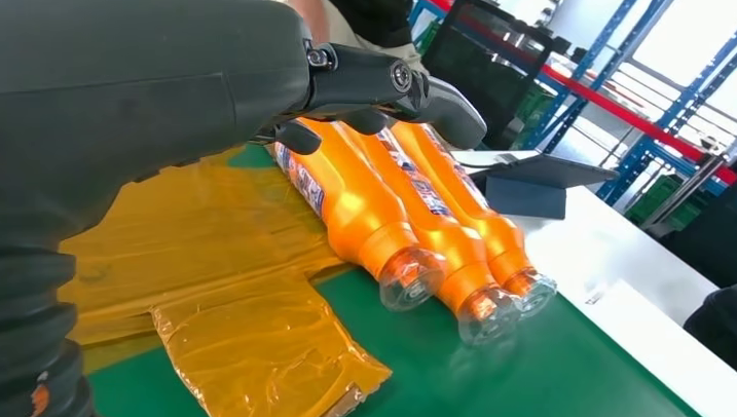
bottles visible? True or false? True
Find the depth of the spot at pixel (456, 244). Use mm. 422 millimeters
